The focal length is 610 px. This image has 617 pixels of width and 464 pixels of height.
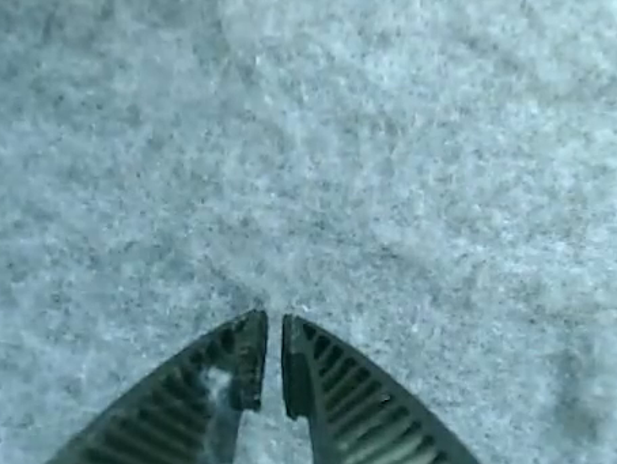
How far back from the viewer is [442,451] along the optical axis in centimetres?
9.0

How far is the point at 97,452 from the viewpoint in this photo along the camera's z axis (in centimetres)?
8.8

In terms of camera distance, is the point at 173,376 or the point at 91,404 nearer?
the point at 173,376

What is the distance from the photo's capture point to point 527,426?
0.14 m

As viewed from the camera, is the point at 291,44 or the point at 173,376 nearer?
the point at 173,376

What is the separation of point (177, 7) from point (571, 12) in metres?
0.09

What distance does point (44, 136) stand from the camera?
0.14m

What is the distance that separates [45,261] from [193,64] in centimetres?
5.4

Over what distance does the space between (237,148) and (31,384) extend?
66 millimetres

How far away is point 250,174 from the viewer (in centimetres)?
13.8

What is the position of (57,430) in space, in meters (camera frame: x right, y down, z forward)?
(-0.052, 0.041, 0.130)

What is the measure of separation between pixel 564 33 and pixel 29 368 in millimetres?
143

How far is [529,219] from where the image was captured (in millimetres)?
140

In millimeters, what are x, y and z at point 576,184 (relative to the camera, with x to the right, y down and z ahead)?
(62, -11, 141)

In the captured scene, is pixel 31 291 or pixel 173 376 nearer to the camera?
pixel 173 376

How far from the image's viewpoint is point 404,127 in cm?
14.1

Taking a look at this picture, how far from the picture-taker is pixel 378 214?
13.8cm

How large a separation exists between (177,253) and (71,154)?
0.03 m

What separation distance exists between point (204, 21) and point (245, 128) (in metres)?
0.03

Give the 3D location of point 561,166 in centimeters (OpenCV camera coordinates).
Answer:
(5.9, -1.5, 14.2)

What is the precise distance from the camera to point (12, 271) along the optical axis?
0.435 feet
